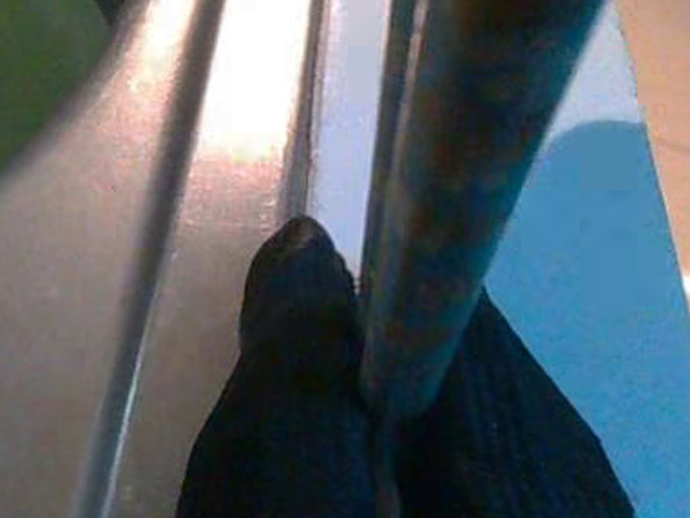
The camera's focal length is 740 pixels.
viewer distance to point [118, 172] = 12.4 cm.
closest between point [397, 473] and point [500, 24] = Point [500, 24].
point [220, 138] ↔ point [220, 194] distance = 1.3 cm.
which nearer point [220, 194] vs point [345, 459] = Point [345, 459].
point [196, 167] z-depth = 12.9 cm.
